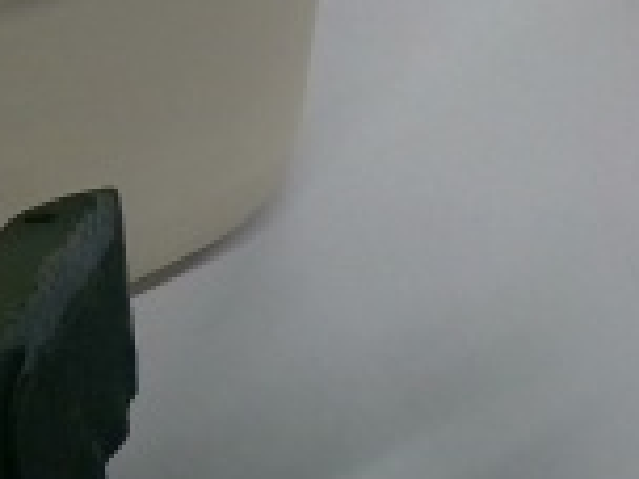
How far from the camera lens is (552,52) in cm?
23.5

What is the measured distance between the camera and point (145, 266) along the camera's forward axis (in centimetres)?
17.1

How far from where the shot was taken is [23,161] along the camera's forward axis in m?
0.13

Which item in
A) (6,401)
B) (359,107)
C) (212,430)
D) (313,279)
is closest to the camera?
(6,401)

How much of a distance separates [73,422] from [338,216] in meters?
0.12

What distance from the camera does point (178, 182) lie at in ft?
0.51

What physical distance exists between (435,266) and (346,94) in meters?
0.05

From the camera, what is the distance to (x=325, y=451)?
162 mm

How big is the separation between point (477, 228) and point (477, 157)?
2.1cm

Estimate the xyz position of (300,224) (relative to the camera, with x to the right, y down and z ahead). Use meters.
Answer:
(-0.004, -0.003, 0.193)

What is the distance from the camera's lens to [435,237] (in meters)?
0.20

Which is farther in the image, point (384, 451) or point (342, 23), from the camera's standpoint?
point (342, 23)

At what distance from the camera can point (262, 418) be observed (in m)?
0.17

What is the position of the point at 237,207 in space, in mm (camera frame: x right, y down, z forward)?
(-16, -6, 179)

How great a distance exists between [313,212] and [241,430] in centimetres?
5.3

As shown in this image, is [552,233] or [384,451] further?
[552,233]

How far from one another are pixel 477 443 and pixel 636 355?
0.04 m

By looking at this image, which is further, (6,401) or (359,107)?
(359,107)

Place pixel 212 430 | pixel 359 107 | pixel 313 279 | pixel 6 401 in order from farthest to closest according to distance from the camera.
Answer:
pixel 359 107
pixel 313 279
pixel 212 430
pixel 6 401

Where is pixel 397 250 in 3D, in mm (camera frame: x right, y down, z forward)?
(16, 2, 192)

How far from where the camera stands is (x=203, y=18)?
12.9 centimetres

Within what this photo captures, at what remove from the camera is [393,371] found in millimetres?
174
